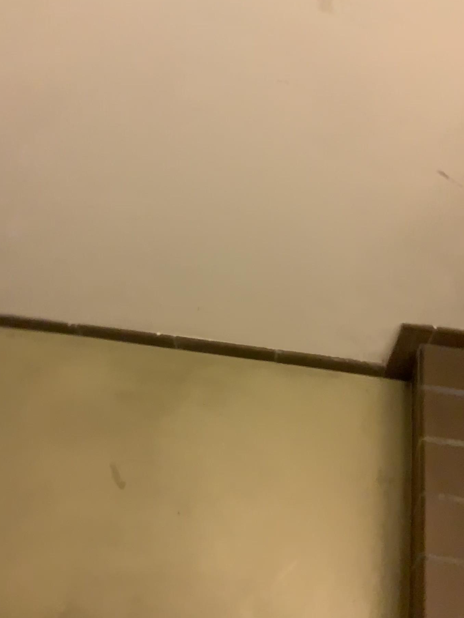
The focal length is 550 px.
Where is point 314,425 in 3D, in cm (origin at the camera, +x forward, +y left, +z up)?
(127, -19, -27)

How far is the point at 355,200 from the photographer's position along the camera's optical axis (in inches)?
34.0

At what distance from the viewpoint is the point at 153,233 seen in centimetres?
102

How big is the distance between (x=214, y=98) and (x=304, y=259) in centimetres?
37

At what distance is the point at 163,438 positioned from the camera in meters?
1.27

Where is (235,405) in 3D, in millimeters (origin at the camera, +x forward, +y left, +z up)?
(1313, -8, -230)

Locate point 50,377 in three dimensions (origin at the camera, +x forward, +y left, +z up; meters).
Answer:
(1.37, 0.45, -0.17)

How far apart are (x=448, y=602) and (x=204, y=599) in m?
0.46

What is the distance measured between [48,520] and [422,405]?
82 cm

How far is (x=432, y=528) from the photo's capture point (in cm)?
98

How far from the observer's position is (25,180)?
0.95 m

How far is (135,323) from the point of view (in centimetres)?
133

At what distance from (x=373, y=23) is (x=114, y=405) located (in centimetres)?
100

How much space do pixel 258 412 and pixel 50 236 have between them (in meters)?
0.61

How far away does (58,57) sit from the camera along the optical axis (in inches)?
28.6

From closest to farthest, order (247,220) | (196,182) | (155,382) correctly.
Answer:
(196,182) < (247,220) < (155,382)

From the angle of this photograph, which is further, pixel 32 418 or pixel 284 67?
pixel 32 418

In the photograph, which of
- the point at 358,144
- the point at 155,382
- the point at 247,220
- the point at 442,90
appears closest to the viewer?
the point at 442,90

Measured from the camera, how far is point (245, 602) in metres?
1.09

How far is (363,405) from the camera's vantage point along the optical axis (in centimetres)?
129

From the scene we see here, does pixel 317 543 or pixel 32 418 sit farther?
pixel 32 418

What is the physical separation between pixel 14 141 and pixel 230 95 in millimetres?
375

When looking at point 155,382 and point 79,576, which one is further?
point 155,382
